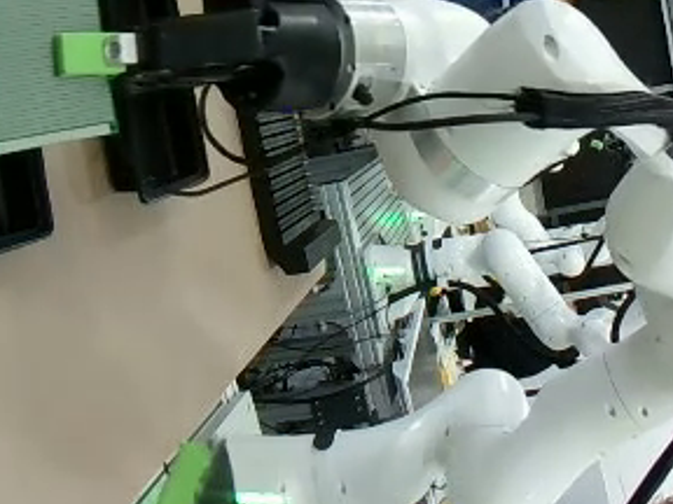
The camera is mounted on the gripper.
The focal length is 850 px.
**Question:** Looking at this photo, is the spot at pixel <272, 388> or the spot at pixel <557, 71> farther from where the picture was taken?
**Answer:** spot at pixel <272, 388>

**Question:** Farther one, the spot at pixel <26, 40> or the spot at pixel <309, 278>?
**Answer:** spot at pixel <309, 278>

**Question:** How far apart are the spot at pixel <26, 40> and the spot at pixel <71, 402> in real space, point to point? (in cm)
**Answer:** 24.1

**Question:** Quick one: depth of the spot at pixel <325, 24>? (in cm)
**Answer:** 50.3

